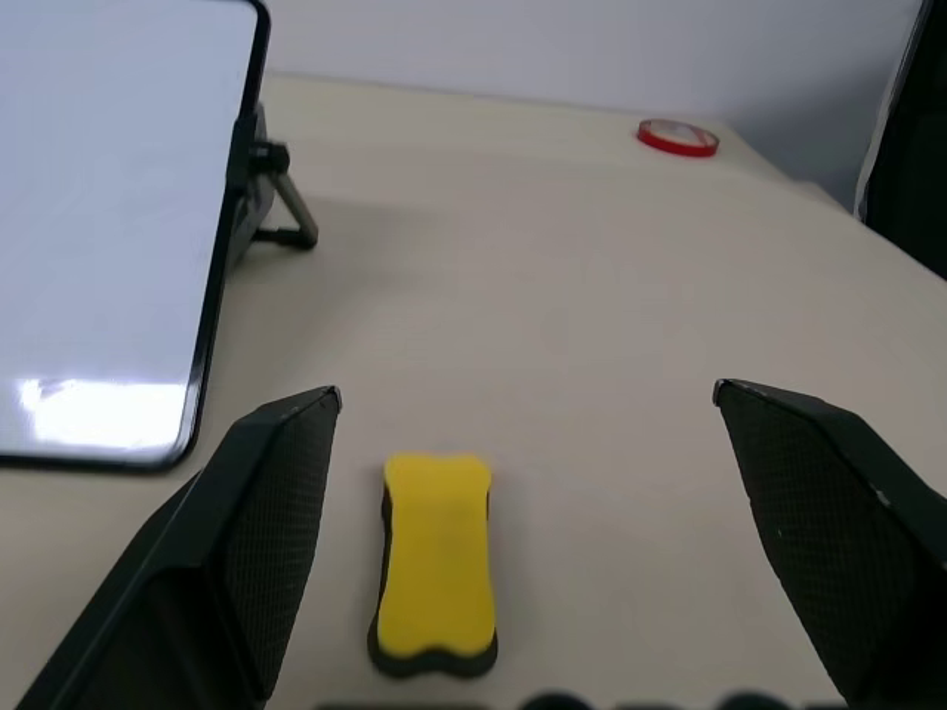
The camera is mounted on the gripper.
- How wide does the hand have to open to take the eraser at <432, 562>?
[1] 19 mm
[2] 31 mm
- 2
